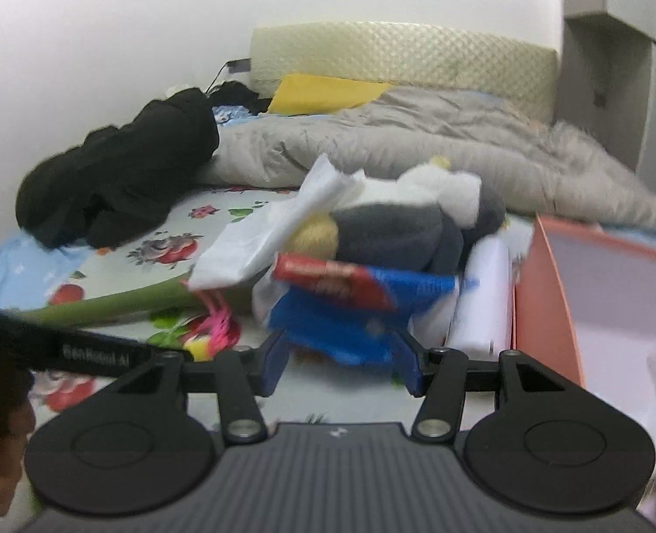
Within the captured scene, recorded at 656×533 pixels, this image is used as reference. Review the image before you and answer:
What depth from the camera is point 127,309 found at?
0.320 m

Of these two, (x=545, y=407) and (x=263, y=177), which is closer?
(x=545, y=407)

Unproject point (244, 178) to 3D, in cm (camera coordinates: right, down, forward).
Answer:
(-17.1, -17.9, 63.1)

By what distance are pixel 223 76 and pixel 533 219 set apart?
78.78 inches

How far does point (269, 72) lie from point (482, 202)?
1.775 m

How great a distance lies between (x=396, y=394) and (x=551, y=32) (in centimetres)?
213.6

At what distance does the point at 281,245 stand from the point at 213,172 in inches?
17.77

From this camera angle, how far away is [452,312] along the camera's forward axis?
0.812ft

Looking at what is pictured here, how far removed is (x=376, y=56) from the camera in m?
1.496

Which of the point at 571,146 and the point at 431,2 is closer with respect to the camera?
the point at 571,146

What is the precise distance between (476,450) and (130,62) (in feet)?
6.260

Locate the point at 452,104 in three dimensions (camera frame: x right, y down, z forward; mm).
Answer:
(386, -507, 870)

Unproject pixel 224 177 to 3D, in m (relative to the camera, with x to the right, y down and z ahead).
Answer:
(-0.218, -0.187, 0.640)

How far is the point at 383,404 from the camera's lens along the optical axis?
24.5cm

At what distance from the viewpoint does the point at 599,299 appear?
0.269 meters

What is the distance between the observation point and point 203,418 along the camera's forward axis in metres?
0.231

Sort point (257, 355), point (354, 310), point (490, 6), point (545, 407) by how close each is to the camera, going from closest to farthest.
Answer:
point (545, 407), point (257, 355), point (354, 310), point (490, 6)

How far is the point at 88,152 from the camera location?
463 millimetres

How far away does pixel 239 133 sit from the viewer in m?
0.717

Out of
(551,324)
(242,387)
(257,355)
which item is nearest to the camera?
(242,387)

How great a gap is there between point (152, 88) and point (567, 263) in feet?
6.485

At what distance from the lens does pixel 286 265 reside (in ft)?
0.777

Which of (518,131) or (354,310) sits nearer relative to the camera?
(354,310)
